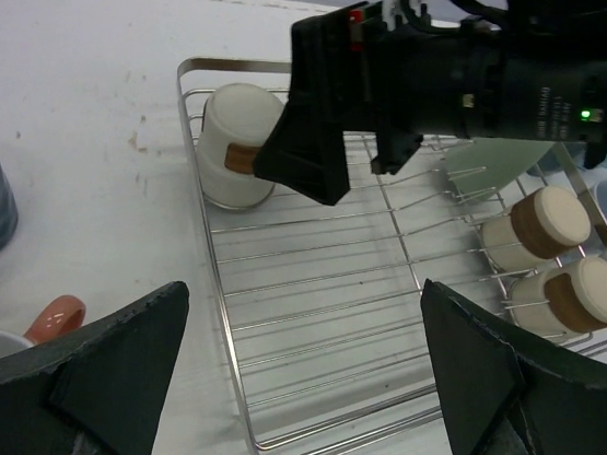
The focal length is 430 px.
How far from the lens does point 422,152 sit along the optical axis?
0.541 m

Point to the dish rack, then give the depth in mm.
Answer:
(328,245), 434 mm

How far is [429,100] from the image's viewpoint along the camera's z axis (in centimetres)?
22.7

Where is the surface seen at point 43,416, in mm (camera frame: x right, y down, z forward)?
(-46, 33, 75)

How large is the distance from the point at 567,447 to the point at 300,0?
67.3 cm

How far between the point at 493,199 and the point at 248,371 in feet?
1.221

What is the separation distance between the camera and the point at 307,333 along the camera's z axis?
389mm

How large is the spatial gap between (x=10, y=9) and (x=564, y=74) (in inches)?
19.94

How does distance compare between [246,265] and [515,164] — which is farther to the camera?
[515,164]

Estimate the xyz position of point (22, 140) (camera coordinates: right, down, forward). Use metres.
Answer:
(-0.248, -0.077, 0.387)

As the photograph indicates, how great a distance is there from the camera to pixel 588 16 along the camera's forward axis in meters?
0.168

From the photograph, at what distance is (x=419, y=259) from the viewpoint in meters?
0.460

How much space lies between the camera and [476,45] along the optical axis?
0.691 ft

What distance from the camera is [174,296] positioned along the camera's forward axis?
139 millimetres

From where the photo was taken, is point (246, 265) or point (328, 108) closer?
point (328, 108)

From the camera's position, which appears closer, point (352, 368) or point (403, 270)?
point (352, 368)

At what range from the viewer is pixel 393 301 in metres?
0.432

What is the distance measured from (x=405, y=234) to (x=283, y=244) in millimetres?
141
